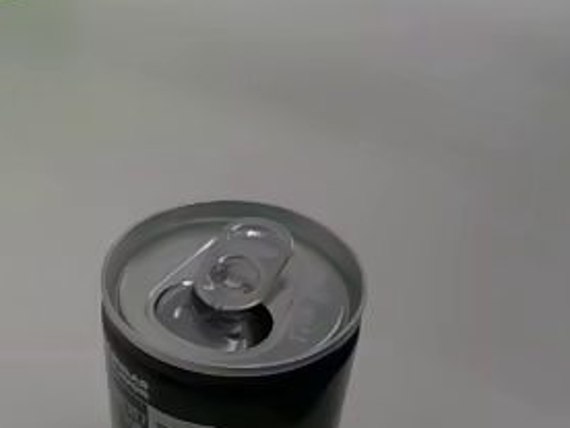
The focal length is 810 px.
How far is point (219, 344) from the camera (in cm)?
15.4
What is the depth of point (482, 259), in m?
0.330
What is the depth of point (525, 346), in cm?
29.3
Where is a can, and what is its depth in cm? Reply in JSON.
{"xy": [230, 367], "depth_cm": 14.5}
